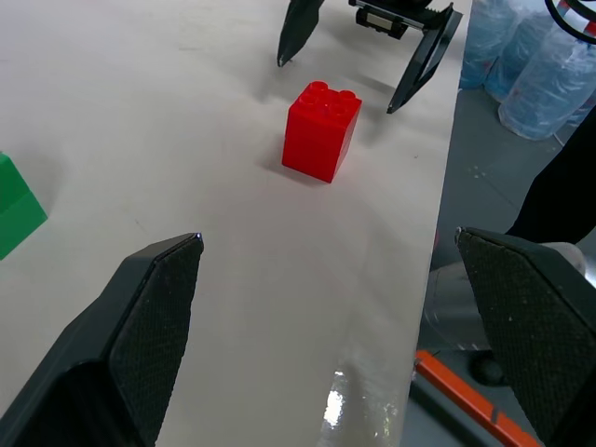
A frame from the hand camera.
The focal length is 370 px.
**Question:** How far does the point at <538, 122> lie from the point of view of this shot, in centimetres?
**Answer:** 128.7 centimetres.

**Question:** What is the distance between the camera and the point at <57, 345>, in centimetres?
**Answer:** 6.0 centimetres.

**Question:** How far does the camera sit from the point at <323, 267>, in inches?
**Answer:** 6.8 inches.

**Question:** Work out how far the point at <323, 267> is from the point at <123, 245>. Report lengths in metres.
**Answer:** 0.092 metres.

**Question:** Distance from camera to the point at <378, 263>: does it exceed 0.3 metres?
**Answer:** No.

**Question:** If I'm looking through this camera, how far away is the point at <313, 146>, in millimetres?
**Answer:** 198 millimetres.

